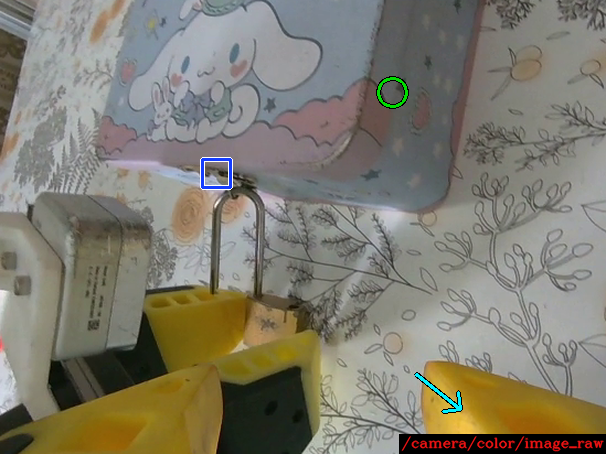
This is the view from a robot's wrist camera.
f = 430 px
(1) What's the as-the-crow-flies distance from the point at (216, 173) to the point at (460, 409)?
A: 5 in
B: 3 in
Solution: A
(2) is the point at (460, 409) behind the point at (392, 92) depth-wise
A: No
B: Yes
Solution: A
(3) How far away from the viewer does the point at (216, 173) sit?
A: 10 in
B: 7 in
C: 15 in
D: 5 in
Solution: B
